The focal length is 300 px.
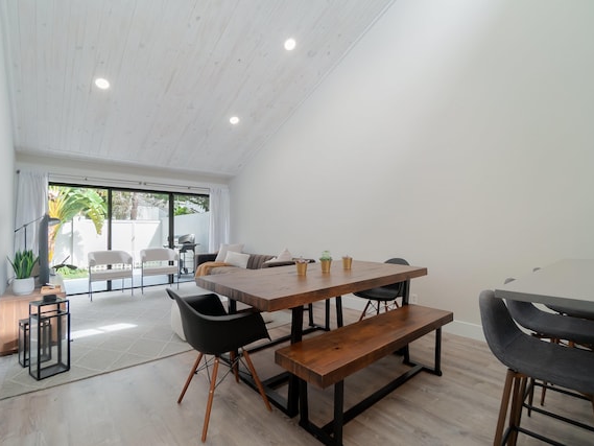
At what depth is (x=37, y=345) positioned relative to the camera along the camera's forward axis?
2.26 metres

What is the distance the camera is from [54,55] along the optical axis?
325 cm

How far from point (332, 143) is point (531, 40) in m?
2.40

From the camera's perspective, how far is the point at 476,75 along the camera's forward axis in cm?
310

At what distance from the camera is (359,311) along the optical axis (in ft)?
13.3

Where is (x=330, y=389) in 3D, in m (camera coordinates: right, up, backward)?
(0.24, -1.20, -2.16)

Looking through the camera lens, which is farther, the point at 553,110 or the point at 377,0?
the point at 377,0

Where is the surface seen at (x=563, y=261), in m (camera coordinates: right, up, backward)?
(1.99, -0.29, -2.30)

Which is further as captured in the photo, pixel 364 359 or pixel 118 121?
pixel 118 121

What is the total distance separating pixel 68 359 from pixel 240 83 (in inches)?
150

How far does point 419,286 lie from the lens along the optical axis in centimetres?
352

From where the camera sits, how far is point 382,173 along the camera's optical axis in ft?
12.6

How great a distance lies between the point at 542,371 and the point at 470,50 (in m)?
3.16

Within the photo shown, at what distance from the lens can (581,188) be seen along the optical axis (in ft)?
8.31

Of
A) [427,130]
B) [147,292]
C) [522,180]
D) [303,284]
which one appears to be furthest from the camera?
[147,292]

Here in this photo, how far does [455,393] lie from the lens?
2.10 m

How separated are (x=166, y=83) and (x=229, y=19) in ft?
3.93

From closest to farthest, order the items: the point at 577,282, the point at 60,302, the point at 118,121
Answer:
the point at 577,282 < the point at 60,302 < the point at 118,121

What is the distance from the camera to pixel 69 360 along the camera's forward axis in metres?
2.33

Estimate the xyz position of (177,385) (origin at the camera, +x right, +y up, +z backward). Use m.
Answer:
(-0.87, -1.18, -2.13)

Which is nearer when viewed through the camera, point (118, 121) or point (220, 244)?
point (118, 121)

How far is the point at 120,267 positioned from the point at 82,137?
7.63 ft

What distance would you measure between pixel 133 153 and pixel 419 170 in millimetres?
4544
